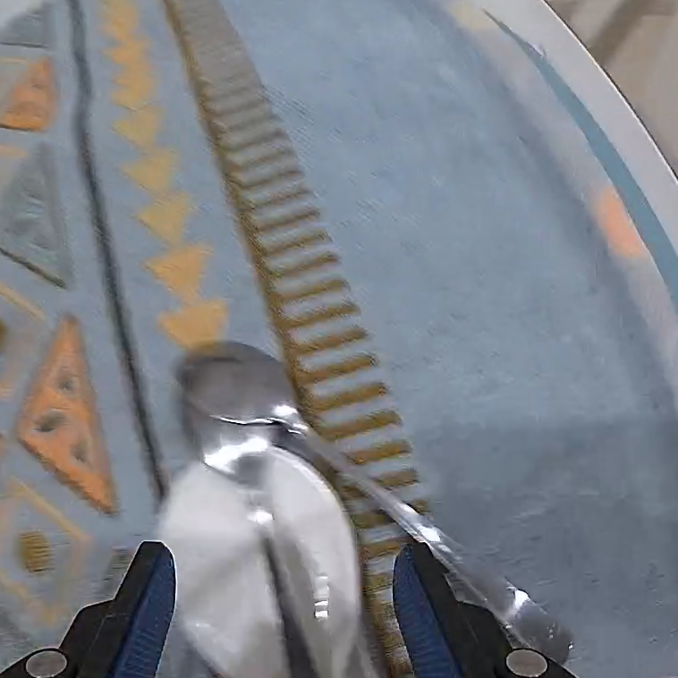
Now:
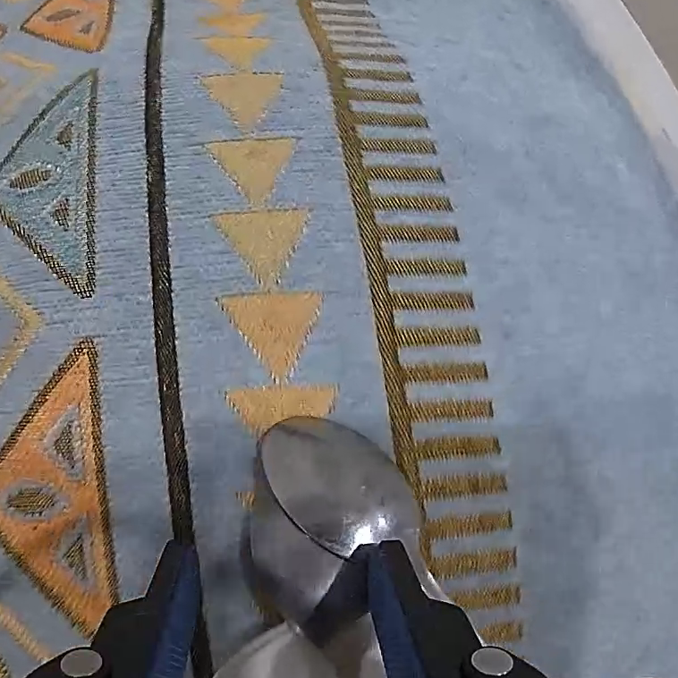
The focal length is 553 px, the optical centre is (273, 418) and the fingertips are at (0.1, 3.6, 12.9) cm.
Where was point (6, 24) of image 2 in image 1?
out of view
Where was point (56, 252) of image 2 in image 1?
[43, 265]
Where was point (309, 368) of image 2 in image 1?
[208, 291]
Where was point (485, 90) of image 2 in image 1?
[319, 55]
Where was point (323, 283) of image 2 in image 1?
[208, 234]
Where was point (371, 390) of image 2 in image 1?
[249, 292]
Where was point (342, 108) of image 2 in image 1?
[206, 112]
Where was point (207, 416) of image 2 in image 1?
[149, 339]
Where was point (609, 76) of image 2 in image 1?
[432, 1]
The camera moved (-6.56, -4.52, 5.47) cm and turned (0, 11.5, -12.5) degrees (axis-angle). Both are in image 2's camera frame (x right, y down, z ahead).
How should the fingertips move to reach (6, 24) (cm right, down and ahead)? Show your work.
Match in image 1: out of view, so can't triangulate
Depth ≈ 17.5 cm
Right of the camera ≈ -11.7 cm
Down from the camera ≈ -17.3 cm
From the fingertips = (right, down, depth) - fingertips = (-11.7, -17.3, 17.5) - (0.1, 3.6, 12.9) = (-11.8, -20.9, 4.6) cm
Between the fingers? no
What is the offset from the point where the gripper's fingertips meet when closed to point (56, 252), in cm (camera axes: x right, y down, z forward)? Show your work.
Match in image 1: (43, 265)
Lens distortion: too large to triangulate
Depth ≈ 15.1 cm
Right of the camera ≈ -6.5 cm
Down from the camera ≈ -5.0 cm
From the fingertips = (right, down, depth) - fingertips = (-6.5, -5.0, 15.1) - (0.1, 3.6, 12.9) = (-6.6, -8.6, 2.2) cm
Between the fingers? no
